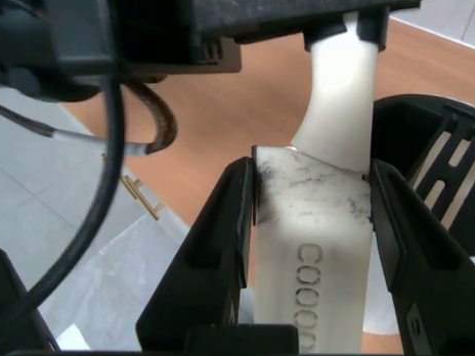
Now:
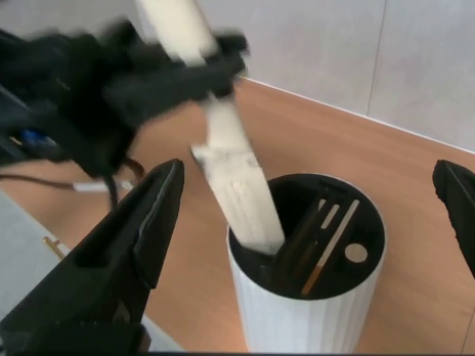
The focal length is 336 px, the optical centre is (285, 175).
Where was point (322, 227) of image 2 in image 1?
[451, 164]
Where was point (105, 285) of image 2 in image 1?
on the gripper
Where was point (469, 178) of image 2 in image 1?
on the gripper
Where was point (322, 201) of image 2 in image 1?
[446, 134]
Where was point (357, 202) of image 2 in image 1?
out of view
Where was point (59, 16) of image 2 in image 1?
out of view
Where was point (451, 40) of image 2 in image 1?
out of view
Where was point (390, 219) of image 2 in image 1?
out of view
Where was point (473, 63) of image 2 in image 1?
out of view
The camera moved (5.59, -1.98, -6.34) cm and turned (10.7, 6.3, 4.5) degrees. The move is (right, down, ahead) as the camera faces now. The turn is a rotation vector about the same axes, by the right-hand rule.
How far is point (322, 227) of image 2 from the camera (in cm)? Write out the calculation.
Match in image 1: (451, 164)
Lens distortion: small
Corrected for the turn = (451, 164) rotated by (-10.7, -6.3, -4.5) degrees = (409, 215)
Shift in x = 409 - 322 = 87 px
Pixels from centre = 409 - 285 = 124 px
Depth = (focal length * move right - pixels from centre * move ahead) / shift = (336 * 5.59 - 124 * (-6.34)) / 87 = (1878.24 - (-786.16)) / 87 = 2664.4 / 87 = 30.6 cm
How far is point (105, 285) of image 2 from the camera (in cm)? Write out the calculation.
Match in image 1: it moves with the camera, so can't triangulate
Estimated depth ~ 7.7 cm
